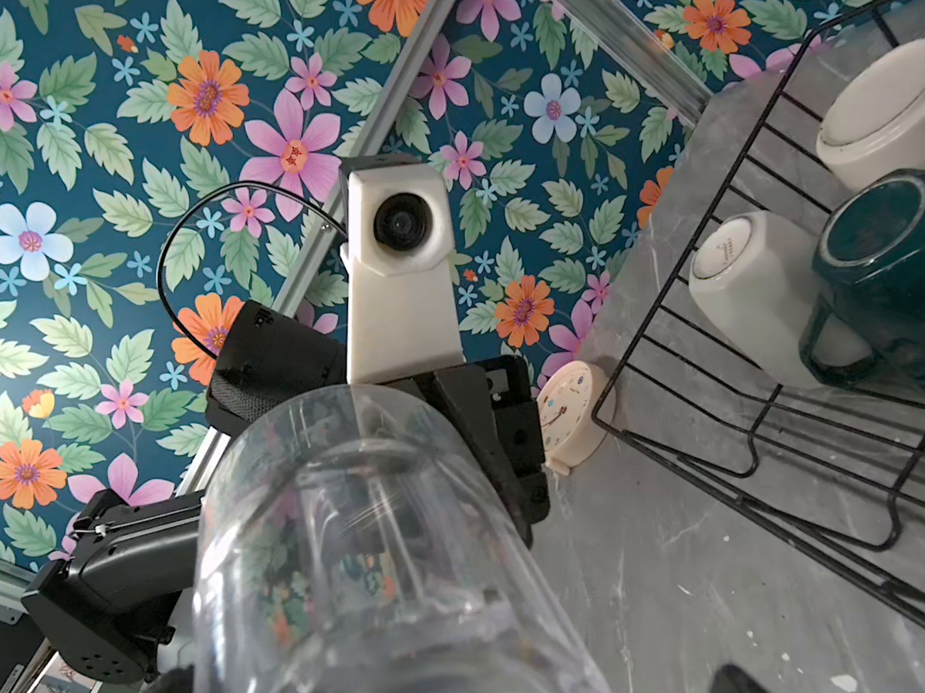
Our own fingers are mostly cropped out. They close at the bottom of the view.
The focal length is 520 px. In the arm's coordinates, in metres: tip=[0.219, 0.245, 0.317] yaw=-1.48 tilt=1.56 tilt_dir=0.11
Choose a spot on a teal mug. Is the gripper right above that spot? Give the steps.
Teal mug: pixel (909, 284)
Spot straight below the gripper: below the image
Offset right in the image: about 0.136 m
Offset up in the image: about 0.171 m
Image right, in the arm's axes = (cos(yaw), sin(yaw)) = (cos(-1.48), sin(-1.48)) = (0.091, -0.996)
Image up, in the arm's axes = (-sin(yaw), cos(yaw)) = (0.996, 0.091)
Move = offset right * image right + offset up * image up = 0.136 * (0.091, -0.996) + 0.171 * (0.996, 0.091) = (0.183, -0.120) m
Target = tip + move = (0.219, 0.245) + (0.183, -0.120) = (0.402, 0.125) m
Length of the move = sqrt(0.183^2 + (-0.120)^2) = 0.219 m
Lined up (within 0.02 m)? 0.219 >= 0.02, so no
